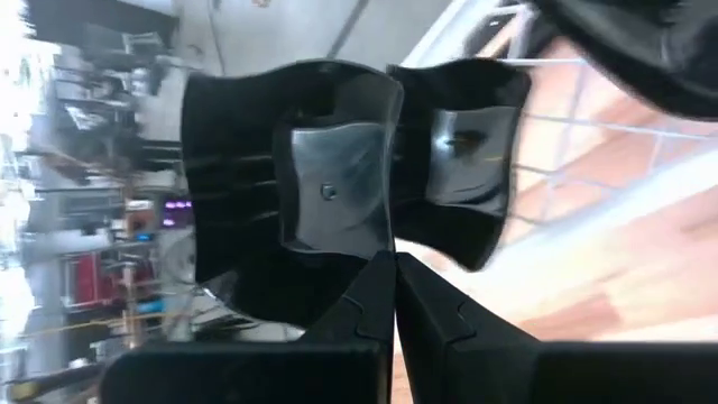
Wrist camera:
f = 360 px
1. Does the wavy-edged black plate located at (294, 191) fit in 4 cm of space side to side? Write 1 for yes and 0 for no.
0
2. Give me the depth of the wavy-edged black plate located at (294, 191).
Close to 5.3 in.
